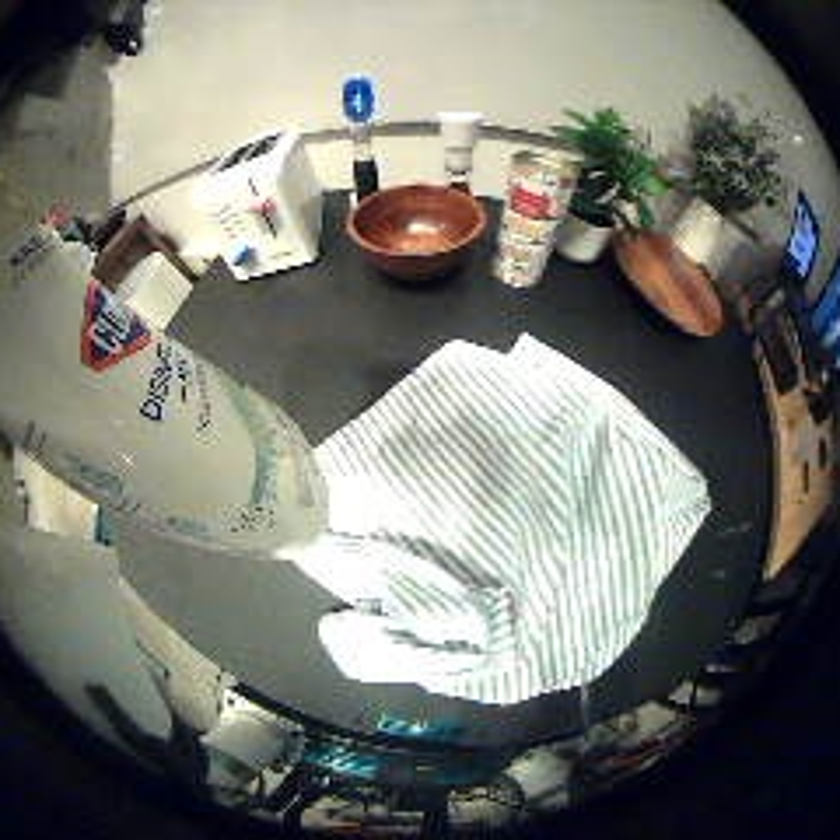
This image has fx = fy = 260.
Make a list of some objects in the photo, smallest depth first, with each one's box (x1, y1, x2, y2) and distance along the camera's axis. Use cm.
- white tube: [438, 112, 483, 182]; 29.4 cm
- white toaster: [196, 130, 322, 280]; 30.3 cm
- brown wooden bowl: [346, 186, 486, 280]; 40.8 cm

